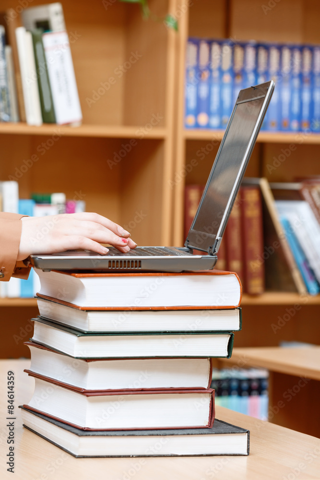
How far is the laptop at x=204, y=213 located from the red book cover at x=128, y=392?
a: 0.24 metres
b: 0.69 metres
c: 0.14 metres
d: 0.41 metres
a
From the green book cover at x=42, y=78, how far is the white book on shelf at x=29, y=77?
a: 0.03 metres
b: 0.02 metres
a
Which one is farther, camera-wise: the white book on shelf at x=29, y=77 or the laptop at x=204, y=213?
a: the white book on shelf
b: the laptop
a
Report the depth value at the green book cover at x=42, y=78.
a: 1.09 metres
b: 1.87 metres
b
